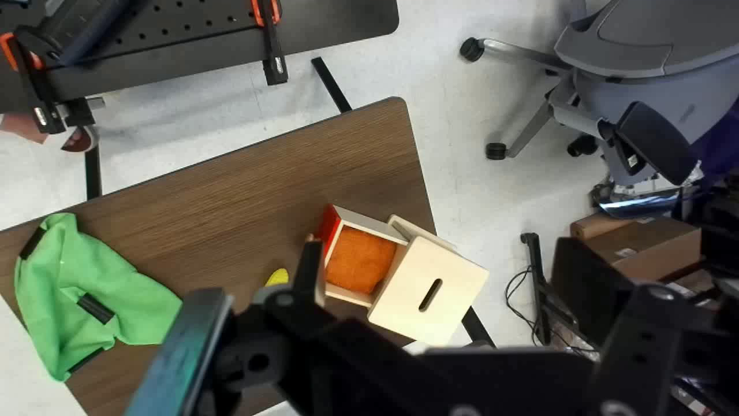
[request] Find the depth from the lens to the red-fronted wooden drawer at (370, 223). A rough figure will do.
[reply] 26 inches
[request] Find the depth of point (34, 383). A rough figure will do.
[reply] 56 inches
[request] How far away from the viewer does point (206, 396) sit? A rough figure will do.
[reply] 3 inches
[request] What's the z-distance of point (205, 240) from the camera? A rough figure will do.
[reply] 25 inches
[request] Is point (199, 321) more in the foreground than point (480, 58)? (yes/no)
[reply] yes
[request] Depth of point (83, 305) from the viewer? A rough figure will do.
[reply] 25 inches
